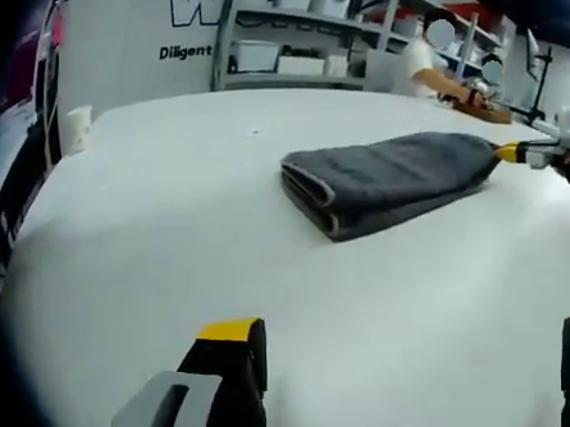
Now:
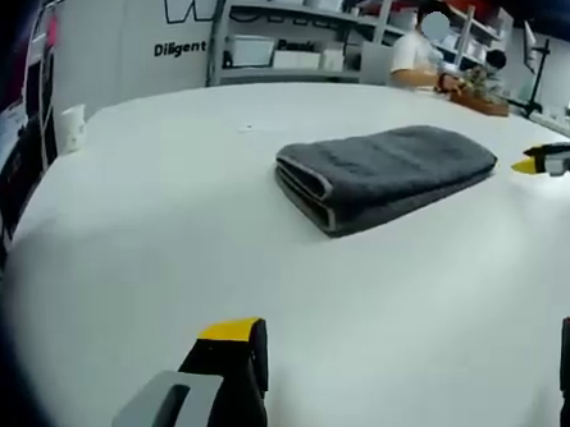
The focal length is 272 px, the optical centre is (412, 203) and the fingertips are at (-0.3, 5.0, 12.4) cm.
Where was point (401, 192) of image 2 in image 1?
[402, 199]
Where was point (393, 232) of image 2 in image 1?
[395, 237]
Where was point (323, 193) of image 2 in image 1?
[326, 200]
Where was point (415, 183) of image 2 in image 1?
[416, 191]
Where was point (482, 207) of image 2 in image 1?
[482, 215]
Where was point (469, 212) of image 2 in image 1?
[470, 220]
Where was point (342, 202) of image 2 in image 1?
[344, 208]
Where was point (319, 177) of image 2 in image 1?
[322, 183]
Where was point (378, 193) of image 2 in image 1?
[379, 200]
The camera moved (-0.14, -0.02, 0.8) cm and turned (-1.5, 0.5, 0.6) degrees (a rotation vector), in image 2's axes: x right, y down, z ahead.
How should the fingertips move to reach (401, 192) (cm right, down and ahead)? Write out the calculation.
Match in image 1: (402, 199)
Lens distortion: small
Corrected for the turn = (402, 199) rotated by (1.5, -0.5, -0.6) degrees = (400, 192)
Shift in x = 400 - 401 = -1 px, too small to triangulate
Estimated depth ≈ 29.3 cm
Right of the camera = (x - centre x) × depth / focal length = (401 - 412) × 29.3 / 272 = -1.2 cm
Down from the camera = (y - centre y) × depth / focal length = (192 - 203) × 29.3 / 272 = -1.2 cm
Offset = (right, down, depth) - fingertips = (-1.2, -1.2, 29.3) - (-0.3, 5.0, 12.4) = (-0.9, -6.2, 16.9) cm
Between the fingers? no
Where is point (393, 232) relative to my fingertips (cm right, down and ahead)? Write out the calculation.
Match in image 1: (395, 237)
Lens distortion: small
Corrected for the turn = (395, 237) rotated by (1.5, -0.5, -0.6) degrees = (393, 230)
Shift in y = 230 - 232 = -2 px, too small to triangulate
Estimated depth ≈ 26.6 cm
Right of the camera = (x - centre x) × depth / focal length = (393 - 412) × 26.6 / 272 = -1.9 cm
Down from the camera = (y - centre y) × depth / focal length = (232 - 203) × 26.6 / 272 = 2.8 cm
Offset = (right, down, depth) - fingertips = (-1.9, 2.8, 26.6) - (-0.3, 5.0, 12.4) = (-1.6, -2.2, 14.2) cm
Between the fingers? no
